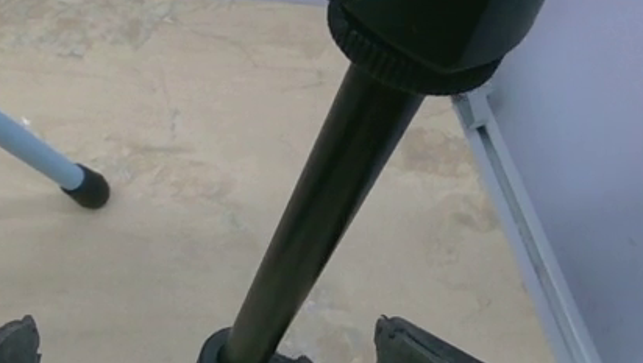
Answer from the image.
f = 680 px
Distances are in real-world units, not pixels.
How far is point (x=189, y=329) from point (x=113, y=70)?
Answer:
~190 mm
Range to point (x=486, y=117)?
Answer:
~519 mm
Point (x=113, y=70) — depth?
Answer:
~427 mm
